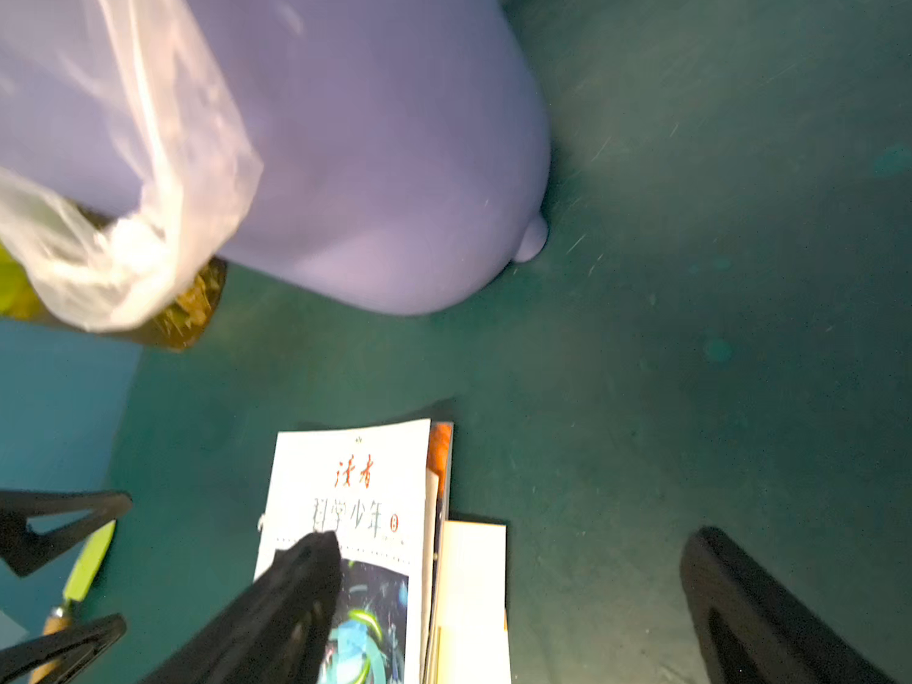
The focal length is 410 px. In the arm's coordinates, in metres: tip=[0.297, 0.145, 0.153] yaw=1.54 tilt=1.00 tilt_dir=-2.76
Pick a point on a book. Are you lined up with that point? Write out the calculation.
Book: at (362, 482)
Where the gripper would land if lowered straight down: (654, 548)
Gap right in the image ≈ -0.210 m
Gap up in the image ≈ 0.037 m
Image right, in the arm's axes = (cos(yaw), sin(yaw)) = (cos(1.54), sin(1.54)) = (0.031, 1.000)
Image up, in the arm's axes = (-sin(yaw), cos(yaw)) = (-1.000, 0.031)
Move = gap right × image right + gap up × image up = -0.210 × (0.031, 1.000) + 0.037 × (-1.000, 0.031) = (-0.044, -0.209) m
Target = tip + move = (0.297, 0.145) + (-0.044, -0.209) = (0.253, -0.064) m
Distance to move = √((-0.044)² + (-0.209)²) = 0.214 m
Lined up (within 0.02 m)? 0.214 ≥ 0.02, so no
